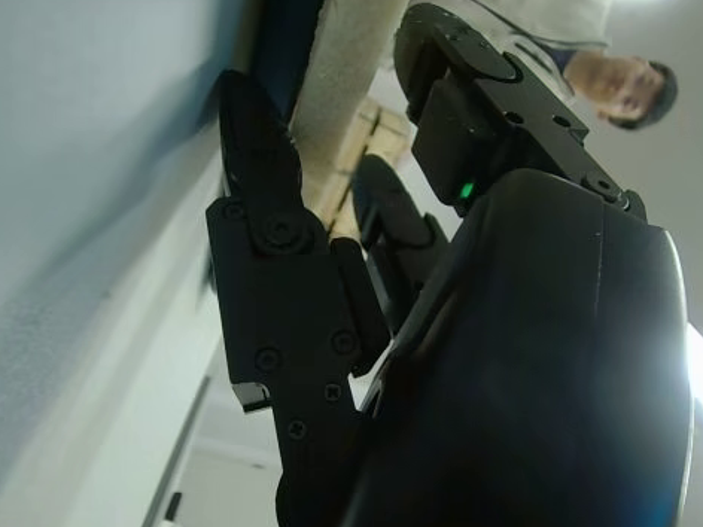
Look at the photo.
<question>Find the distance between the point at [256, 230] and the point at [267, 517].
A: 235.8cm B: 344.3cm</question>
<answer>B</answer>
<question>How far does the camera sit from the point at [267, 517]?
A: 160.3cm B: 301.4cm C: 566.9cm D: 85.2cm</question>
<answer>B</answer>
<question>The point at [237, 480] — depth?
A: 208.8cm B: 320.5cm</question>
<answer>B</answer>
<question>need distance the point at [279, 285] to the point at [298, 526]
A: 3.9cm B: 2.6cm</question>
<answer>A</answer>
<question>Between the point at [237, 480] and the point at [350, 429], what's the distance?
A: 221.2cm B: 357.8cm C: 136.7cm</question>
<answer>B</answer>
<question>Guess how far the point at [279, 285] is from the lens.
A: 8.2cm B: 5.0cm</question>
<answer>A</answer>
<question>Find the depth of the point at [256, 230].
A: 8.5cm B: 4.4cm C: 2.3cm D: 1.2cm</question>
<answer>A</answer>
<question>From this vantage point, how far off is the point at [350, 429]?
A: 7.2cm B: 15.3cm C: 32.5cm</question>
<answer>A</answer>
